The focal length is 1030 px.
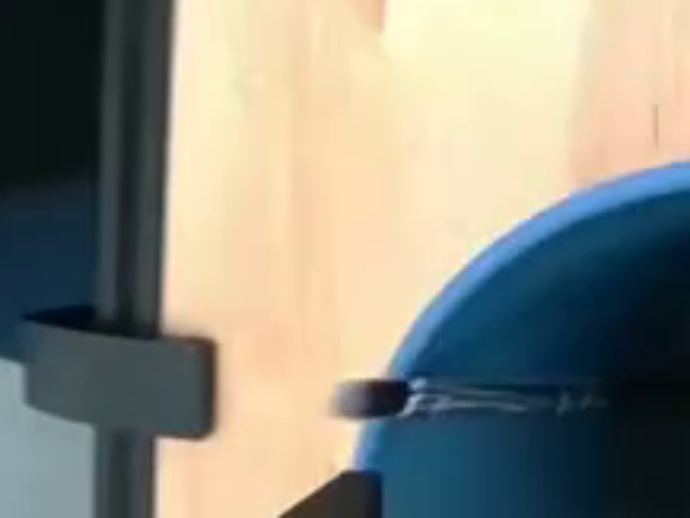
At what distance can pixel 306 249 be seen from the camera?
25.3cm

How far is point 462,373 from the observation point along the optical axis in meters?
0.119

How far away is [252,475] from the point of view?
0.267m

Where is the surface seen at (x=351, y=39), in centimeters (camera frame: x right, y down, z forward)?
(0.2, -5.0, 24.1)

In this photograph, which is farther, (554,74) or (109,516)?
(109,516)

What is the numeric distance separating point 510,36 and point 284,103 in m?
0.058

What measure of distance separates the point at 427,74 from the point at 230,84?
0.169 ft

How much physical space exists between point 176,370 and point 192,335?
1.1 cm

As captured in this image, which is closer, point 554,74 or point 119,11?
point 554,74

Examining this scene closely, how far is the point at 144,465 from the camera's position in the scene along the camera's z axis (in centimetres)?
28.1

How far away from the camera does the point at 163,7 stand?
0.264m

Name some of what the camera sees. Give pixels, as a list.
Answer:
- blue cup (564, 494)

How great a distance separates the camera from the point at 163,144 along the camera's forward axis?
0.879 feet

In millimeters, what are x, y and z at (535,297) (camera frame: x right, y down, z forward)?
(22, 4, 117)

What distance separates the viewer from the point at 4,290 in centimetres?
66.9

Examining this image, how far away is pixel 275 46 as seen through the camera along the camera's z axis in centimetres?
25.0

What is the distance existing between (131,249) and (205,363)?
0.037 meters
